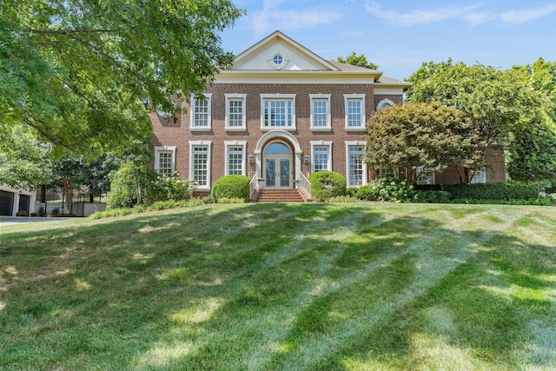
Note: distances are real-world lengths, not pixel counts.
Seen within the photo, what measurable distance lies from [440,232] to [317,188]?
835 centimetres

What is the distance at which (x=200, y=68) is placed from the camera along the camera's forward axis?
277 inches

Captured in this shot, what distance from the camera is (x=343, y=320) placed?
3.44m

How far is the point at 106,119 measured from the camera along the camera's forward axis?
24.5 feet

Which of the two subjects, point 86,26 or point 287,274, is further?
point 86,26

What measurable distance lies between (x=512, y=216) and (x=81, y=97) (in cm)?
1166

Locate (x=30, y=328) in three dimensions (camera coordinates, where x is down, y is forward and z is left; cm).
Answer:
(151, 340, 260)

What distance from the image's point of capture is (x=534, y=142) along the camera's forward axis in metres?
20.0

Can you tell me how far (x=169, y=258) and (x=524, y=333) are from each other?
5222 mm

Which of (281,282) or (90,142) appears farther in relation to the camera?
(90,142)

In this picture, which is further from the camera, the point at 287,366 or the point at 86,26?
the point at 86,26

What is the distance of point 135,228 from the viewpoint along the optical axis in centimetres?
862

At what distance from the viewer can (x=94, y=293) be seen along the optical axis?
439cm

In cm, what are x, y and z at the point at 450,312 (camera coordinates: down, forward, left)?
(141, 360, -192)

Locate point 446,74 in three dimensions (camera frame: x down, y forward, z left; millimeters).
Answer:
(-6314, 18359, -9545)

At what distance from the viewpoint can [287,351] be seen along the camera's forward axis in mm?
2848

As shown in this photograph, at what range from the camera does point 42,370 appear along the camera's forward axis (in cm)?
262

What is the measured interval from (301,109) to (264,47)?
13.6 feet

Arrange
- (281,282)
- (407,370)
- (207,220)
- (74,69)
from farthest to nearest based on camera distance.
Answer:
(207,220) > (74,69) > (281,282) > (407,370)

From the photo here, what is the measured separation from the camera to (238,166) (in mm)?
18281

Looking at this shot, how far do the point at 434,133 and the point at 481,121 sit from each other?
152 inches

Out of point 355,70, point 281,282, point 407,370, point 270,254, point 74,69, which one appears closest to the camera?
point 407,370

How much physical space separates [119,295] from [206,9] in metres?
5.71
